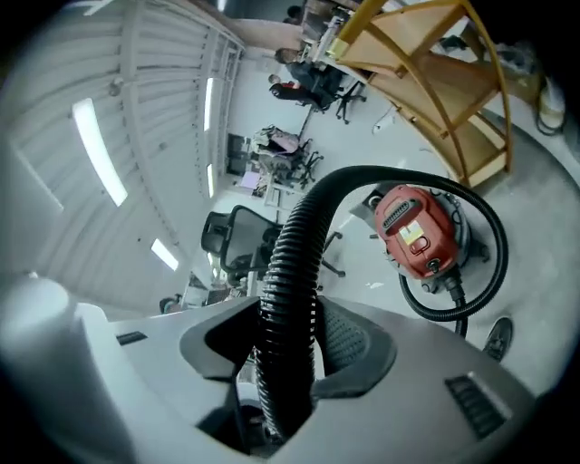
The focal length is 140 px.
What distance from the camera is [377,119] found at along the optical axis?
3.371ft

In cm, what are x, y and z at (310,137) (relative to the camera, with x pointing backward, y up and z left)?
(-332.2, 254.5, -61.2)

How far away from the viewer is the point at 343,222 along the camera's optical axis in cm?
140.9

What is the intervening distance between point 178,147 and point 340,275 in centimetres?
400.3

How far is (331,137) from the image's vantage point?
6.761 ft

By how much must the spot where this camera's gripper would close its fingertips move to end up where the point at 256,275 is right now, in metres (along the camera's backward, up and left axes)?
(-1.380, -0.456, 0.355)

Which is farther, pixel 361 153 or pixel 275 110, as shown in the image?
pixel 275 110

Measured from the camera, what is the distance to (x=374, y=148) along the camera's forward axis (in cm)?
107.5

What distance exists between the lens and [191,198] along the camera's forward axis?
3719 mm

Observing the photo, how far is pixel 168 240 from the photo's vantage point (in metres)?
2.834

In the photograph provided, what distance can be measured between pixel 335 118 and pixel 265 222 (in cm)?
234.3

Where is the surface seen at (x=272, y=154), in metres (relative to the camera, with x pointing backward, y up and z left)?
(-2.113, 1.261, 0.262)

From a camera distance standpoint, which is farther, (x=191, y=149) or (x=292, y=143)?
(x=191, y=149)

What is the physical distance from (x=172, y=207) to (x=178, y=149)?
1.438 meters

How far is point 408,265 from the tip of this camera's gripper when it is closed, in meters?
0.446

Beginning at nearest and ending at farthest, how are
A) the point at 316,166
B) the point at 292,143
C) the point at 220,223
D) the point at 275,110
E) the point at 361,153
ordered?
1. the point at 220,223
2. the point at 361,153
3. the point at 292,143
4. the point at 316,166
5. the point at 275,110

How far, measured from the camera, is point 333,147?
1954 millimetres

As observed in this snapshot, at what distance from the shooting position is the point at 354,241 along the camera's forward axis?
3.883 ft

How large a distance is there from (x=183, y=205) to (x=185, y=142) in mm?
1693

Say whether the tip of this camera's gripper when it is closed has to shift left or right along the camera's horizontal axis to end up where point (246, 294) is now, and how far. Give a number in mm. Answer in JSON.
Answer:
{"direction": "left", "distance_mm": 470}

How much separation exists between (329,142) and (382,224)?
2.295 metres

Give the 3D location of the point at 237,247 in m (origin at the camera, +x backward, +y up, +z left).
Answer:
(-0.977, -0.132, 0.371)

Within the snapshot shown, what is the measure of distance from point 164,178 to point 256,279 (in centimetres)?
293.9

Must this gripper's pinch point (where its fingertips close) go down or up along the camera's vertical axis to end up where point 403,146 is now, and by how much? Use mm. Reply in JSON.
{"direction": "up", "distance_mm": 687}

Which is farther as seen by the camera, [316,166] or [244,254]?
[316,166]

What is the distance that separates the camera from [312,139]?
3130mm

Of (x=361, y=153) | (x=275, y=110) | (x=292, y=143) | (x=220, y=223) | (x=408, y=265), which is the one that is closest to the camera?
(x=408, y=265)
